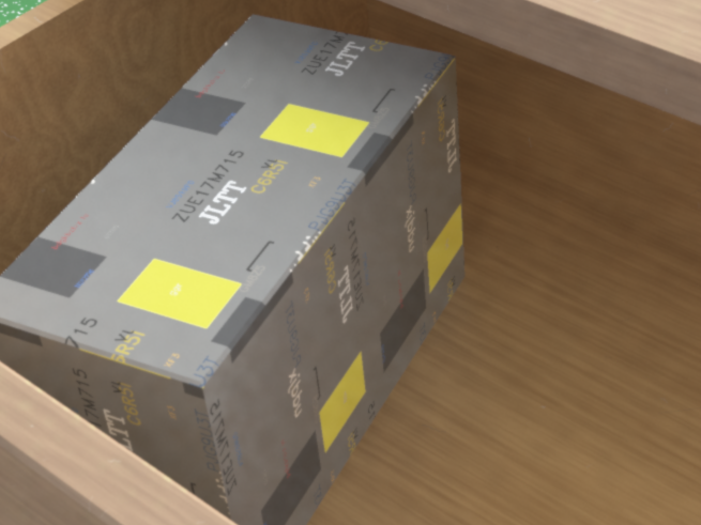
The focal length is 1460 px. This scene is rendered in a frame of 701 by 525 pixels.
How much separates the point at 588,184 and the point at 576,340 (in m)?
0.06

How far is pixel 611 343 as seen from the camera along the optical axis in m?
0.40

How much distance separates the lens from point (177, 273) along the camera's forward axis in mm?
319

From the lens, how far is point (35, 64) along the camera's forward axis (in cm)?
37.4

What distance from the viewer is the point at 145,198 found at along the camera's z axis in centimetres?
33.9

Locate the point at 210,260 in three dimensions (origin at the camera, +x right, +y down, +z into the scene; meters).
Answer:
(-0.031, 0.000, 0.321)

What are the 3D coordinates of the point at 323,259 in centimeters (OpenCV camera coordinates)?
(-0.6, -0.1, 33.1)

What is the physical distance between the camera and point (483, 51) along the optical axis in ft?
1.46

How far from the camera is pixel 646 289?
1.362ft

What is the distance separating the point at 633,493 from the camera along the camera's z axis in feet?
1.18

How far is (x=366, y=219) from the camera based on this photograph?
34.8 cm

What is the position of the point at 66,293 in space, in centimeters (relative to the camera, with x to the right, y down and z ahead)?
(-6.1, 0.7, 31.7)

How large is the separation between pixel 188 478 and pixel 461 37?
188 millimetres

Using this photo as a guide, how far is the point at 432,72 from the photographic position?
1.209 feet
